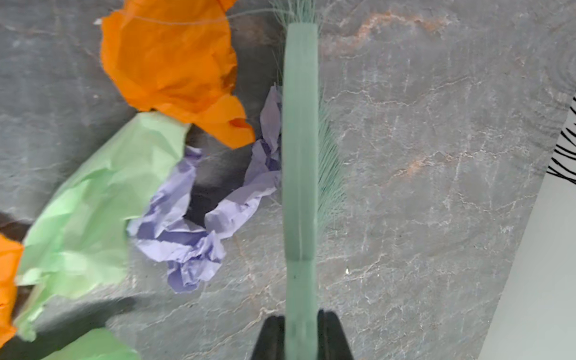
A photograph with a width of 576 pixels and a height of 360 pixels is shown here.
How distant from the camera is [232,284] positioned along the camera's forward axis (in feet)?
0.651

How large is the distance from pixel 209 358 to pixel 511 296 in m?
0.447

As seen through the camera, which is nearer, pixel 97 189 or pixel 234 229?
pixel 97 189

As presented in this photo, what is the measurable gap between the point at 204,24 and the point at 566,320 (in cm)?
52.6

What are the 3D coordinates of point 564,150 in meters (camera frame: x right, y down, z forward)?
(0.377, -0.039, 0.421)

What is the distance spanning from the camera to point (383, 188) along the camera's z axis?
24.1 cm

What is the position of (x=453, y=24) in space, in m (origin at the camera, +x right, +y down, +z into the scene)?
(0.124, -0.109, 0.226)

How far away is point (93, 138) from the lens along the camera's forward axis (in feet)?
0.454

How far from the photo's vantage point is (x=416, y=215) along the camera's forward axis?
27.1 centimetres

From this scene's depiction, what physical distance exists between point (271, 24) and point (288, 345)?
5.44 inches

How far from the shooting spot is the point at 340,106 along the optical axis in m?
0.197

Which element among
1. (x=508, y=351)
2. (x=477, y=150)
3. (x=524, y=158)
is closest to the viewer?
(x=477, y=150)

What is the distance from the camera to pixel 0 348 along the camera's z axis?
0.149m

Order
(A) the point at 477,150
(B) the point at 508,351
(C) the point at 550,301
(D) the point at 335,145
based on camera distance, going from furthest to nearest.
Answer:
1. (B) the point at 508,351
2. (C) the point at 550,301
3. (A) the point at 477,150
4. (D) the point at 335,145

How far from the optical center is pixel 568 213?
1.356ft

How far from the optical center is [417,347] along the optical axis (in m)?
0.337

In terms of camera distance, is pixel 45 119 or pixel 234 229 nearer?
pixel 45 119

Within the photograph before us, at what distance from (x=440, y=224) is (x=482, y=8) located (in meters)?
0.175

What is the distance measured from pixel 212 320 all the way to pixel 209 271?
42mm

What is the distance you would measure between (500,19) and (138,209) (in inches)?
11.85

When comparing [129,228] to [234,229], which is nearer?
[129,228]

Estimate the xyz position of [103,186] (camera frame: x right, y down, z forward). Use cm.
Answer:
(-7.5, 0.2, 13.3)

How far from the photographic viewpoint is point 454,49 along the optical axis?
23.5 cm
